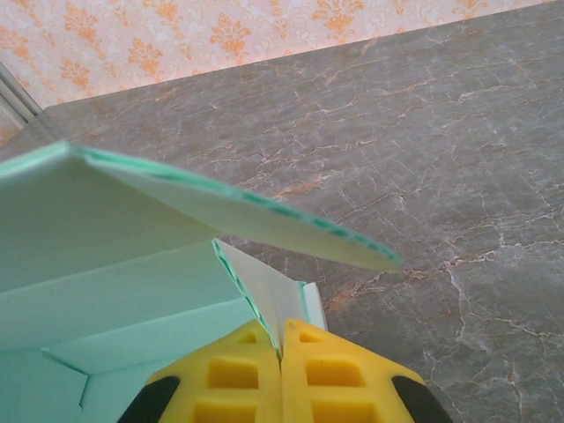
Could you check if the point at (280,14) is closer to the camera than 78 centimeters? Return a boolean.
Answer: true
Tell me how far into the scene the point at (455,291) sits, measured from the camera.
Answer: 18 centimeters
Can you tell how far the point at (358,99) is from the camera?
Answer: 33 centimeters
Tell me how far into the scene the point at (318,145) sits, measured from the camera.
Answer: 30 centimeters
How far off is the point at (233,366) from whoever took this picture?
Answer: 7 centimeters
Need depth of the point at (379,147) from the camera.
Answer: 27 centimeters
